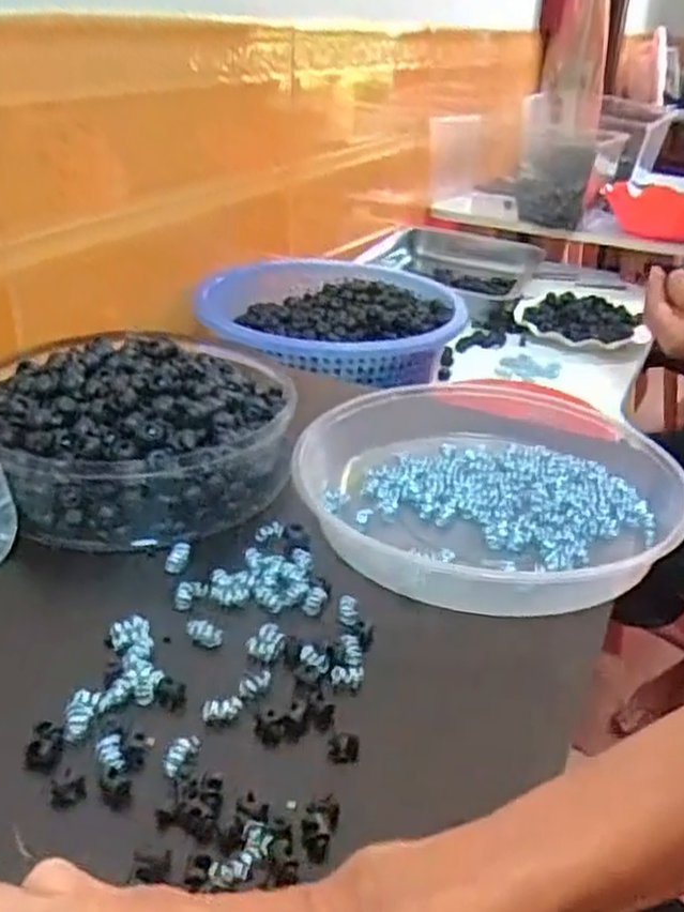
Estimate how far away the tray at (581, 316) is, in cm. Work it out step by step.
Edges: (513, 316), (643, 324)
Actual size: about 17.6 cm
Size in pixels = sqrt((643 - 513)^2 + (324 - 316)^2) = 130 px
Focal length: about 840 px
Depth = focal length * actual size / size in pixels = 840 * 17.6 / 130 = 113.7 cm
